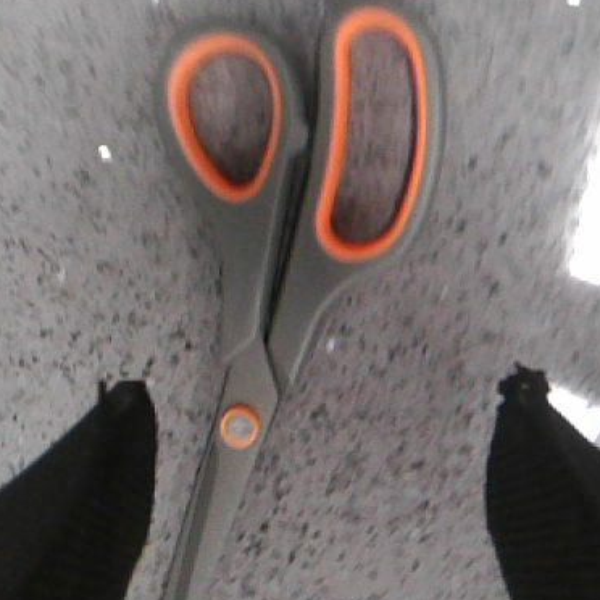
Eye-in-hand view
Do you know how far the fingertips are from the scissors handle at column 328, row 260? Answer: 9.4cm
